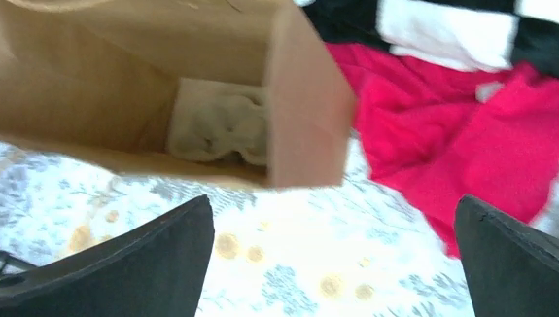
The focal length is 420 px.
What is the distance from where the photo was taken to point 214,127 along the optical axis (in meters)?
0.577

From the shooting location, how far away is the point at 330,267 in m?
0.528

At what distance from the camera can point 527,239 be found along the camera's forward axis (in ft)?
0.305

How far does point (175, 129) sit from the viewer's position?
1.946ft

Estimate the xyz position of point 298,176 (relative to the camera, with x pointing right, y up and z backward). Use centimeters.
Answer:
(1.6, -1.4, -32.3)

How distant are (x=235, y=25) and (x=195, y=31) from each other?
0.191 feet

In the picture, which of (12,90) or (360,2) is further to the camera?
(360,2)

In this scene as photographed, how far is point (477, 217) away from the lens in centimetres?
11.9

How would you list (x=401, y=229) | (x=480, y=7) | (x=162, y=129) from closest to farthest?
(x=480, y=7)
(x=401, y=229)
(x=162, y=129)

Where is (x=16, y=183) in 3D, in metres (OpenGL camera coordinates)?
(-0.387, -0.036, -0.676)

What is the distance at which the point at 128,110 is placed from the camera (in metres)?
0.514

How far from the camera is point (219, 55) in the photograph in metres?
0.461

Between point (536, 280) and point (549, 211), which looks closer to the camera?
point (536, 280)

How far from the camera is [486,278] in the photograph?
0.363 feet

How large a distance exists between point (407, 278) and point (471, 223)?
0.408 meters

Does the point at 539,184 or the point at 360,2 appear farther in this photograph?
the point at 360,2

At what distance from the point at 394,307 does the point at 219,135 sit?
31.3 centimetres

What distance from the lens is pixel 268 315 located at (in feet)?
1.778

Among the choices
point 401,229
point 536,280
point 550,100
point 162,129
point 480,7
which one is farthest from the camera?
point 162,129

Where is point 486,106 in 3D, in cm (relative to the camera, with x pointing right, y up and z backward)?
(23.8, 6.0, -45.6)

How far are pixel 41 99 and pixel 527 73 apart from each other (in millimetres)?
483

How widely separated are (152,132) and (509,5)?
1.448 ft

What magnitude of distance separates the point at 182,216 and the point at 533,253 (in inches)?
3.64
